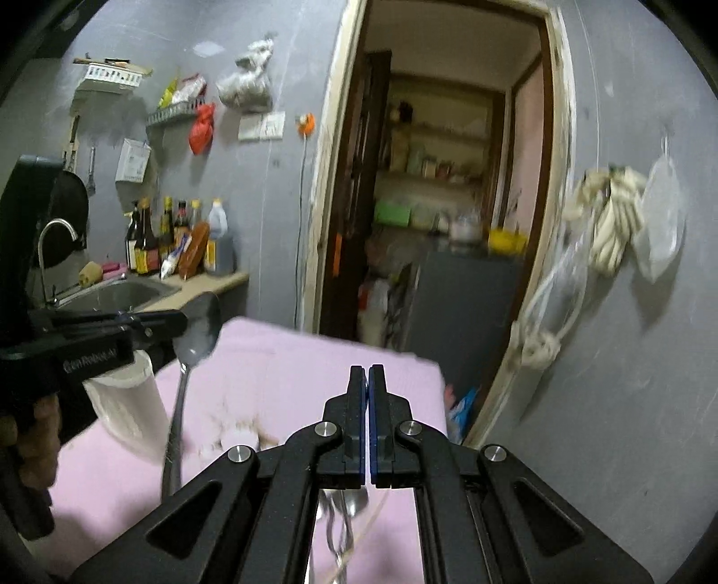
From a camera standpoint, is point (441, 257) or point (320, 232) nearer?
point (320, 232)

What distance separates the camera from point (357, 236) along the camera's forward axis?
1.59 m

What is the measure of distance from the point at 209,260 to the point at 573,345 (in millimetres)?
1146

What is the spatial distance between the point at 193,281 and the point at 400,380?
694 mm

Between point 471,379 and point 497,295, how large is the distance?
1.452 ft

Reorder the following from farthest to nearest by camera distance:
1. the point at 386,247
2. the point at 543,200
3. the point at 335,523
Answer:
the point at 386,247
the point at 543,200
the point at 335,523

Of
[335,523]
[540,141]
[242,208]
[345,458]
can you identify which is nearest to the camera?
[345,458]

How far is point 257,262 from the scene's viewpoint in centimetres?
86.9

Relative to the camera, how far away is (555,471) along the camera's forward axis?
0.51m

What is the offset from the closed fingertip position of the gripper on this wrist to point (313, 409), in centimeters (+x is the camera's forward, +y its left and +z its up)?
(24.8, 7.1, -11.8)

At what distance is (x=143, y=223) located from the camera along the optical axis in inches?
27.11

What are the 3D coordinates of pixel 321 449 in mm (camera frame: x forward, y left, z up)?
(70, 11, -41)

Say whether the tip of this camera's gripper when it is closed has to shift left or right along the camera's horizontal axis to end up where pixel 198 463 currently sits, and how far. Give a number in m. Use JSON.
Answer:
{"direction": "left", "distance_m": 0.195}

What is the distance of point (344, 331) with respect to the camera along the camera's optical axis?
5.831 feet

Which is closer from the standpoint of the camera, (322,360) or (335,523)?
(335,523)

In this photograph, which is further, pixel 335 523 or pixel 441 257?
pixel 441 257

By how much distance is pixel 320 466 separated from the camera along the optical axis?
0.216 feet

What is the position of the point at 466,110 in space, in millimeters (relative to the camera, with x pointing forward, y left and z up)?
(1595, -798, 1459)

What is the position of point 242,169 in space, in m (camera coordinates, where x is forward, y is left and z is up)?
(0.770, 0.386, 0.441)

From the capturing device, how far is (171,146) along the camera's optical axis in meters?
0.79

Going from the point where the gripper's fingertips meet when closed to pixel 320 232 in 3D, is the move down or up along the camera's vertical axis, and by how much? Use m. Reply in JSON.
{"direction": "up", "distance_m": 0.251}

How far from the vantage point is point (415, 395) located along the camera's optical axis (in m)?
0.44

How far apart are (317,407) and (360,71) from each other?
3.407 ft

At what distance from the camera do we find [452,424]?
1.11 m

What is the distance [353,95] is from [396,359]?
2.760 ft

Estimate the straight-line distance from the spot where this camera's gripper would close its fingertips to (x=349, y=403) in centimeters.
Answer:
3.6

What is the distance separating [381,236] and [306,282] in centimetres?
124.2
